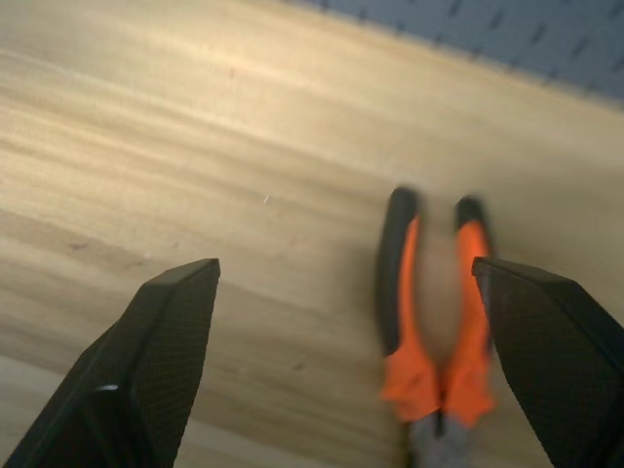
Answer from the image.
distance from camera to the pliers at x=413, y=378?
[a] 64 millimetres
[b] 141 millimetres
b
distance from camera to the spot at pixel x=116, y=49?
[a] 178 millimetres
[b] 647 millimetres
[c] 339 millimetres
[d] 93 millimetres
a
distance from camera to the spot at pixel x=458, y=131?
[a] 95 millimetres
[b] 185 millimetres
[c] 49 millimetres
[d] 25 millimetres
b
distance from camera to the spot at pixel x=104, y=358?
[a] 29 millimetres
[b] 60 millimetres
b
